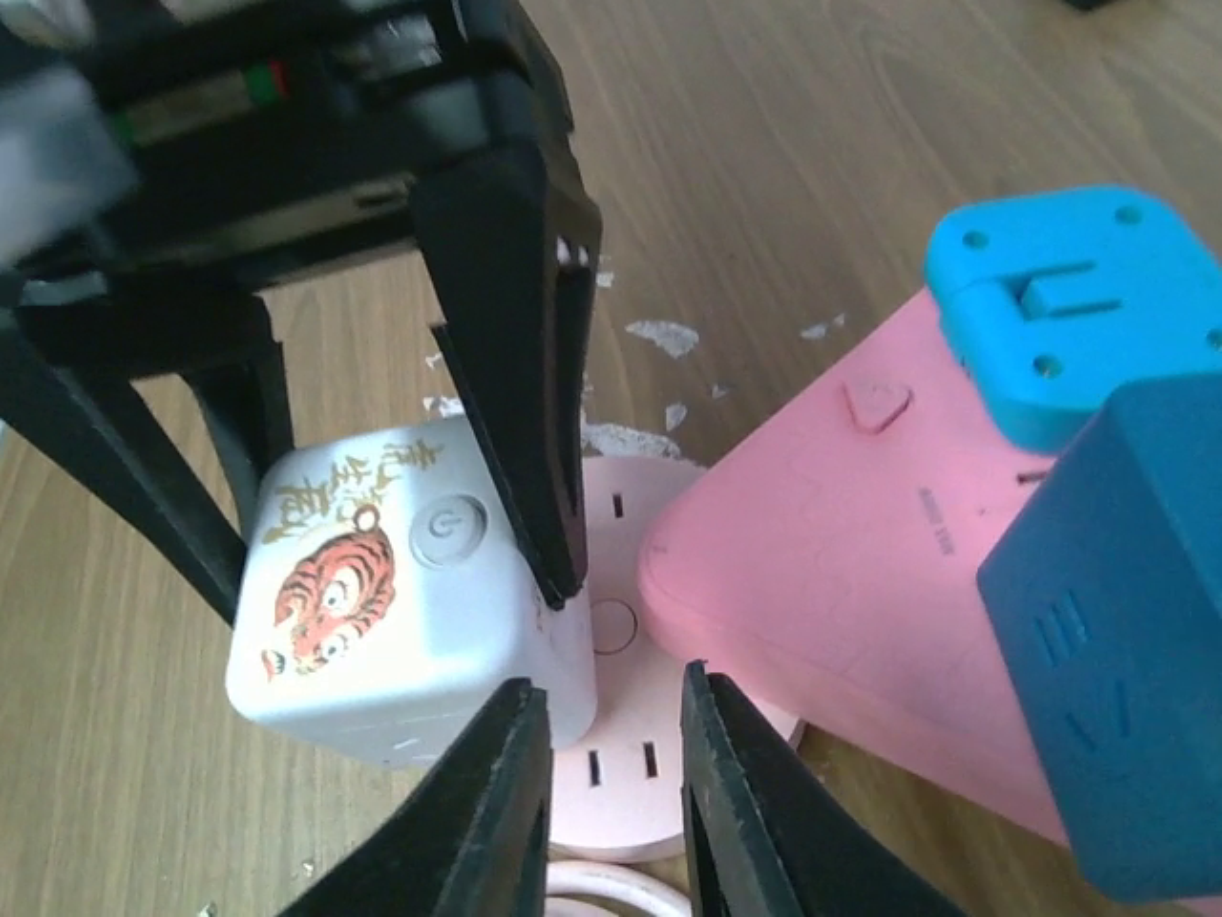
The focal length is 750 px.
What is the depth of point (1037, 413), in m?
0.150
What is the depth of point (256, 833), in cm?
20.1
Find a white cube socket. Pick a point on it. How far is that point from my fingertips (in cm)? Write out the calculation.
Where the fingertips would meet: at (617, 718), depth ≈ 9.6 cm
White cube socket: at (392, 602), depth ≈ 12.8 cm
Forward = object depth - fingertip depth = 12.8 - 9.6 = 3.2 cm
Right of the fingertips ≈ -3.9 cm
Down from the fingertips ≈ -0.9 cm
Distance = √(forward² + right² + down²) = √(3.2² + (-3.9)² + (-0.9)²) = 5.1 cm
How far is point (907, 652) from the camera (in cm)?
14.3
